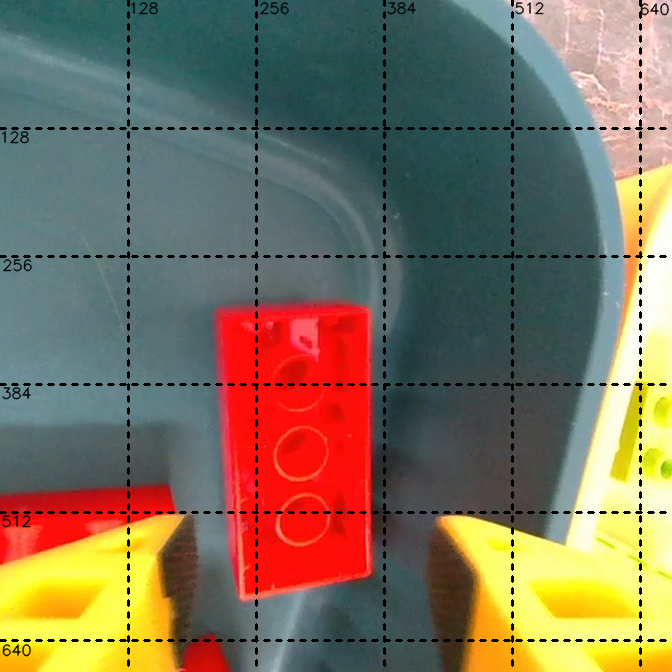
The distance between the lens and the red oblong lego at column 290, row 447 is 12.4 centimetres.
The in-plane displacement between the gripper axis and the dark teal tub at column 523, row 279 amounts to 4.3 centimetres right and 3.3 centimetres up.
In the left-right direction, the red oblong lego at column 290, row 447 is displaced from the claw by 0.5 centimetres left.
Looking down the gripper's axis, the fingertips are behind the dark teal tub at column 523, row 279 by 3.9 centimetres.
